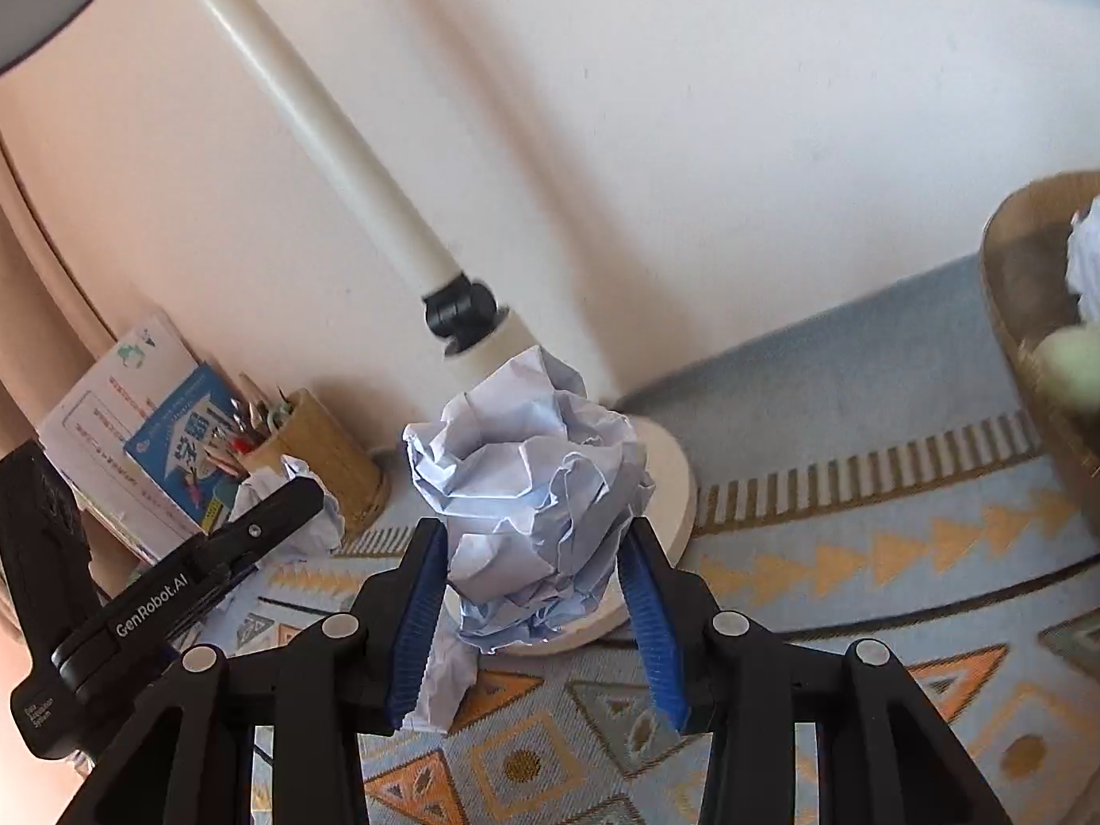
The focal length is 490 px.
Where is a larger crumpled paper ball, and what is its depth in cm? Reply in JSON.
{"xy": [531, 479], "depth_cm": 9.9}
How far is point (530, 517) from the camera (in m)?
0.10
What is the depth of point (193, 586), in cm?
12.6
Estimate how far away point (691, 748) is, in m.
0.14
